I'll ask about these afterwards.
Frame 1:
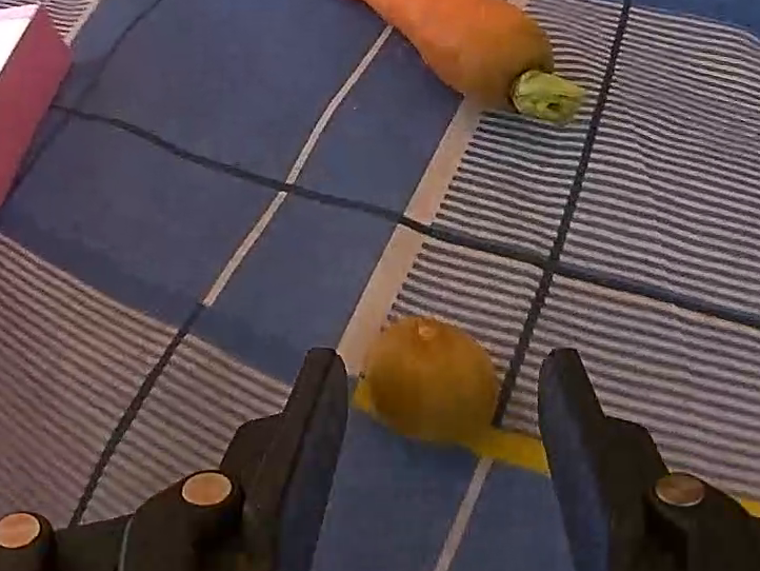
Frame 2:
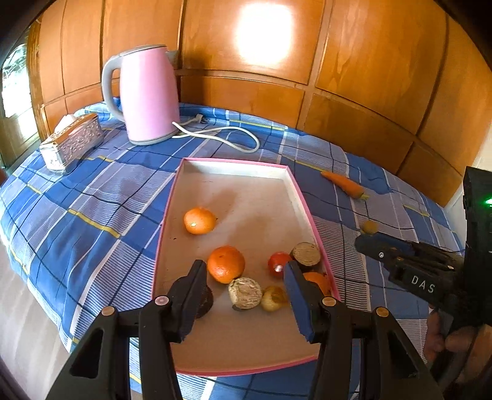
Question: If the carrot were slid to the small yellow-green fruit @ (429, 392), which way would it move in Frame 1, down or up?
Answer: down

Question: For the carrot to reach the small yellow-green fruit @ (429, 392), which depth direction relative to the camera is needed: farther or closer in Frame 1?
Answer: closer

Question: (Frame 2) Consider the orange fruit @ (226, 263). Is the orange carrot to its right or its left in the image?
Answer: right

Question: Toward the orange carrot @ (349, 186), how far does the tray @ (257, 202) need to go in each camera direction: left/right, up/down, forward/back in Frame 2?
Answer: right: 19.9 centimetres; up: 3.8 centimetres; forward: 5.7 centimetres

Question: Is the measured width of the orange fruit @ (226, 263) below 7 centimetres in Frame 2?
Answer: yes

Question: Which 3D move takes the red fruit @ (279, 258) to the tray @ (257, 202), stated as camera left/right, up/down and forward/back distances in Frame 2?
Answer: left: 1.8 centimetres; up: 6.7 centimetres; forward: 9.2 centimetres

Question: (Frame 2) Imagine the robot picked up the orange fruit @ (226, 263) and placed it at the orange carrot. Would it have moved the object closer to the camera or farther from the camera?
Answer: farther

